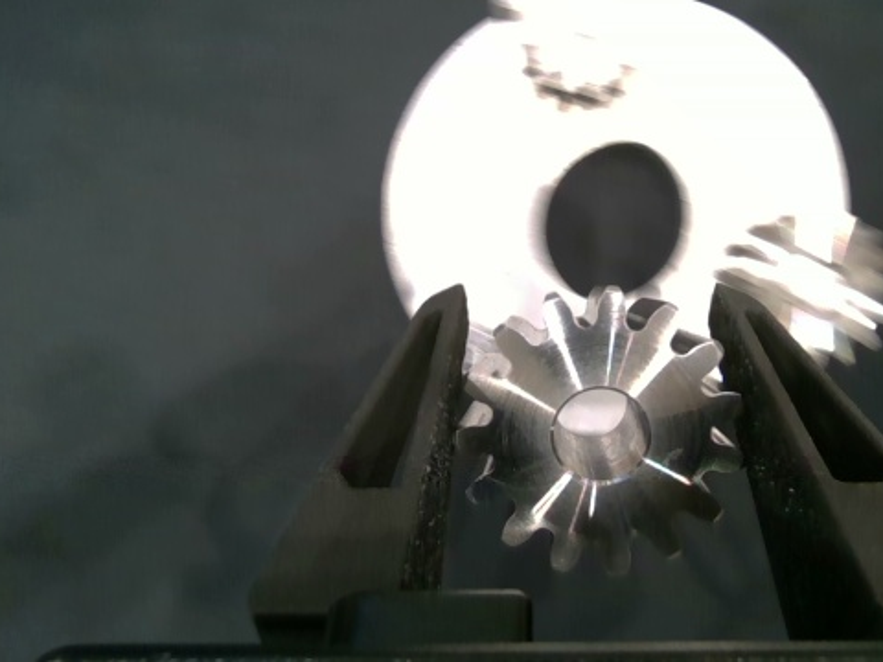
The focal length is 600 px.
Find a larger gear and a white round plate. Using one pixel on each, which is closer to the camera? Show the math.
Larger gear: pixel (593, 444), depth ≈ 10.0 cm
White round plate: pixel (468, 203), depth ≈ 18.6 cm
Depths: 10.0 < 18.6
Closer: larger gear
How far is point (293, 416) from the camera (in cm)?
20.2
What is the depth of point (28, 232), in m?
0.193
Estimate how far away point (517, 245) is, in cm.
18.9
